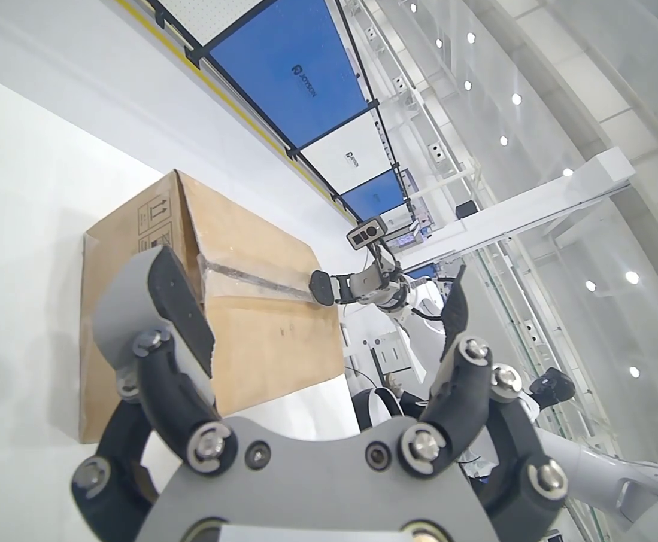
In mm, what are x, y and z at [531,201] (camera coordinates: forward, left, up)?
(4924, -3519, 1208)

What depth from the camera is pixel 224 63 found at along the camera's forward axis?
6.675 feet

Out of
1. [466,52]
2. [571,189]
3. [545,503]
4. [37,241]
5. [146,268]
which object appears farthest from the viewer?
[466,52]

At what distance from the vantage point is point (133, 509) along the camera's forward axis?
60 millimetres

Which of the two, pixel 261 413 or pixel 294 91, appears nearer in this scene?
pixel 261 413

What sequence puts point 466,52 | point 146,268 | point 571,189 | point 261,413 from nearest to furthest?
1. point 146,268
2. point 261,413
3. point 571,189
4. point 466,52

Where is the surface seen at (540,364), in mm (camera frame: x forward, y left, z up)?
(6081, -4423, -1956)

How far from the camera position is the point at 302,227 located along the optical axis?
2.76m

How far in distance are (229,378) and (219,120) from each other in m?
2.23

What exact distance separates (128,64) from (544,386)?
2.97 m

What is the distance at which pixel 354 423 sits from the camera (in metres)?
0.83

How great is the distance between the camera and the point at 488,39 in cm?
506.9

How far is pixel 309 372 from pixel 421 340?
234mm

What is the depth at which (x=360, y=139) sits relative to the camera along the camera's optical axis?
329.5 cm

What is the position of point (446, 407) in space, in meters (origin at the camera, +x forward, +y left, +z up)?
(0.069, -0.028, -0.032)

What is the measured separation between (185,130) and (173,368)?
190.5cm

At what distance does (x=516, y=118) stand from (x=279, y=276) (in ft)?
22.10

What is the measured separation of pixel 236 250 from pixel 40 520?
29.2 centimetres

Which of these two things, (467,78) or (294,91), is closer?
(294,91)

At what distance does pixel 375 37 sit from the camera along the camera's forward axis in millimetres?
5576

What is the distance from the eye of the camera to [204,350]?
97 millimetres

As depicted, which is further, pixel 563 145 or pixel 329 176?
pixel 563 145

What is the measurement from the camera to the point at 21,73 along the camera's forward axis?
80.8cm
